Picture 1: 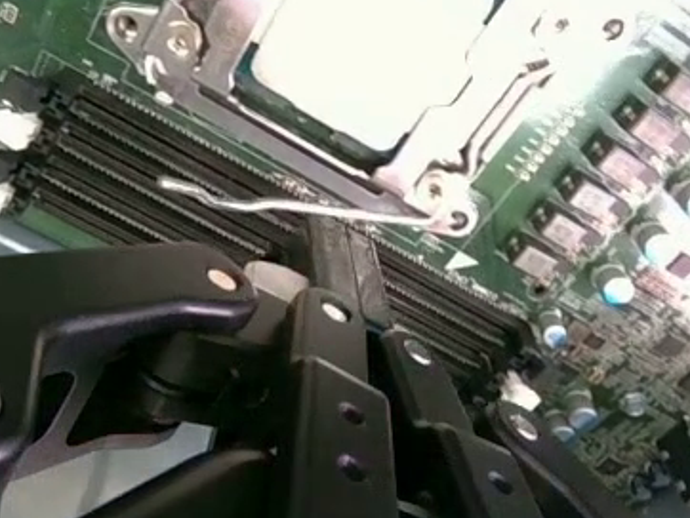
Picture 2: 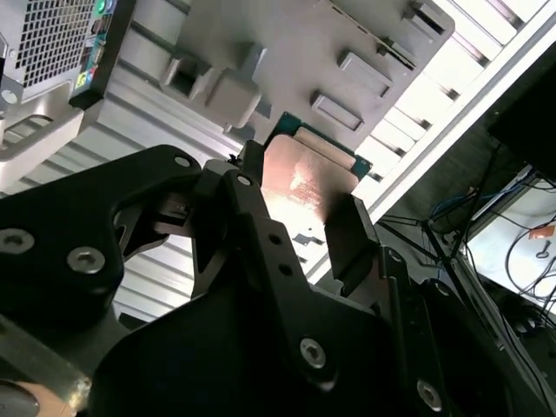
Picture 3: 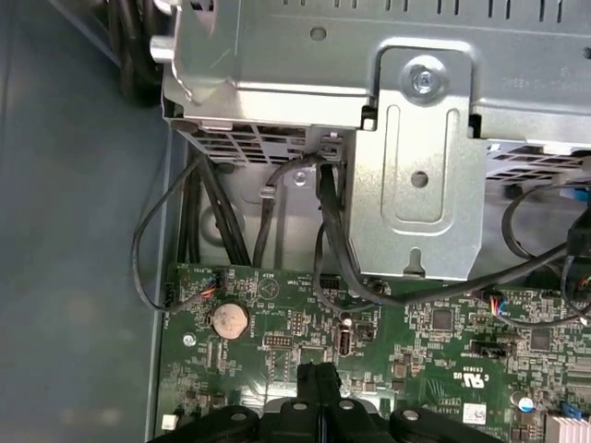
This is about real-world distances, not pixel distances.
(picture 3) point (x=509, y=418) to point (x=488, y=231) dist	11 cm
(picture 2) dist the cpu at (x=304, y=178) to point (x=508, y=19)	32 cm
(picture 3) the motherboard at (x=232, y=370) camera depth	21 cm
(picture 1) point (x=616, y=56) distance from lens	18 cm
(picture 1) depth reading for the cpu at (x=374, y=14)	17 cm
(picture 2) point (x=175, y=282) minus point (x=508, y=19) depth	20 cm
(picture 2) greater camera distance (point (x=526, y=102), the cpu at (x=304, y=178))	point (x=526, y=102)
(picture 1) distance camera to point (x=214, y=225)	20 cm
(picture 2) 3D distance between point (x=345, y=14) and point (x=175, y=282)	42 cm
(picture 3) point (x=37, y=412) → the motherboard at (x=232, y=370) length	11 cm
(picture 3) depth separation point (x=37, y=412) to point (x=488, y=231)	11 cm
